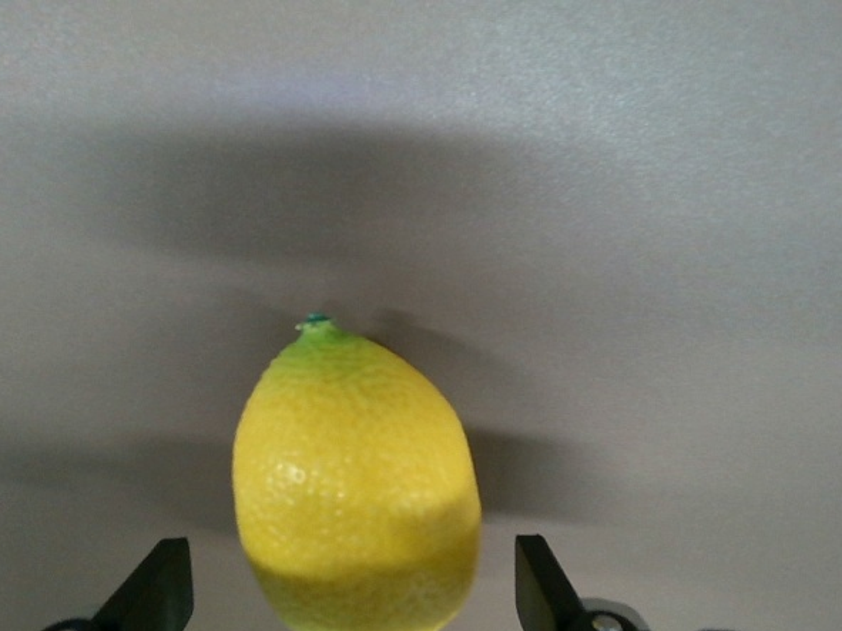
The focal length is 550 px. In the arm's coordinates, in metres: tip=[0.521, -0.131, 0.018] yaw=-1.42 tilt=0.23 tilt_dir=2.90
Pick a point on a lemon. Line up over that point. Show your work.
Lemon: at (354, 483)
Where the gripper would land: (354, 544)
Offset right in the image ≈ 0.006 m
Offset up in the image ≈ 0.045 m
Image right, in the arm's axes = (cos(yaw), sin(yaw)) = (cos(-1.42), sin(-1.42)) = (0.150, -0.989)
Image up, in the arm's axes = (-sin(yaw), cos(yaw)) = (0.989, 0.150)
Move = offset right * image right + offset up * image up = 0.006 * (0.150, -0.989) + 0.045 * (0.989, 0.150) = (0.045, 0.001) m
Goal = tip + move = (0.521, -0.131) + (0.045, 0.001) = (0.566, -0.130) m
Length of the move = sqrt(0.045^2 + 0.001^2) = 0.045 m
Already lined up (within 0.02 m)? 0.045 >= 0.02, so no
